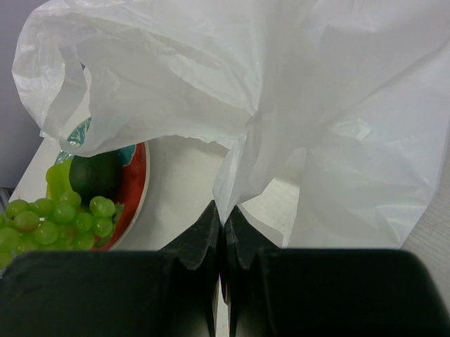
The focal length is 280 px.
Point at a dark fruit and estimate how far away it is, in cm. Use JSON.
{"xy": [95, 176], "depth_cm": 32.8}
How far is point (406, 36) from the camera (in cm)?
22.8
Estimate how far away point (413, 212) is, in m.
0.209
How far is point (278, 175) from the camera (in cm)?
27.1
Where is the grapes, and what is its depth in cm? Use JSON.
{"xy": [57, 218], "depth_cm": 25.1}
